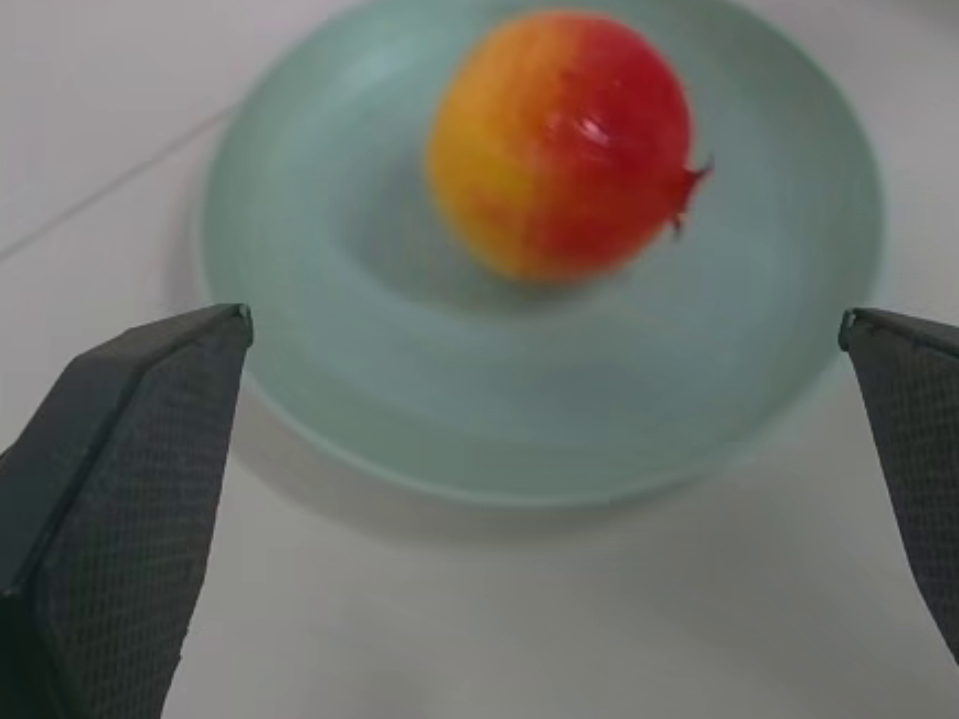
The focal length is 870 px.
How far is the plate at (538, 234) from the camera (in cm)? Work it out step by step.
True span ≈ 19.3 cm
Edge pixels: (196, 234), (883, 234)
Span in the image = 883 - 196 = 687 px
Depth = focal length × true span / span in the image = 870 × 19.3 / 687 = 24.4 cm
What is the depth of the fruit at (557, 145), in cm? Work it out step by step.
True span ≈ 7.0 cm
Edge pixels: (431, 188), (686, 103)
Span in the image = √((686 - 431)² + (188 - 103)²) = 269 px
Depth = focal length × true span / span in the image = 870 × 7.0 / 269 = 22.6 cm
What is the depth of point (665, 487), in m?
0.204
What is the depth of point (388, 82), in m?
0.293
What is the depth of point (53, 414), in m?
0.070
